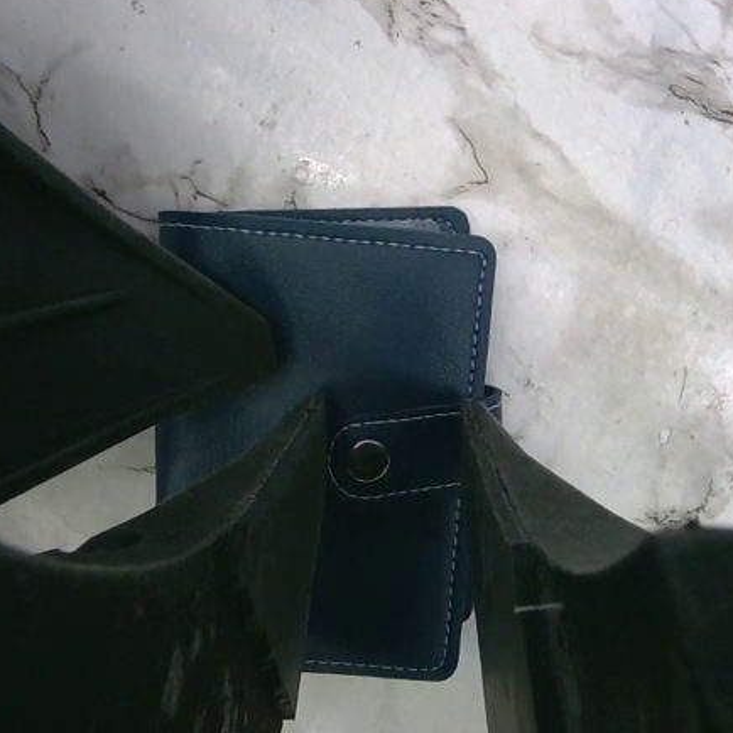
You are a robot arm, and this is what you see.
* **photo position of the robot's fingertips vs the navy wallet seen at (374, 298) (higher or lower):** lower
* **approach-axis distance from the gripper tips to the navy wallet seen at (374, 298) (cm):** 2.0
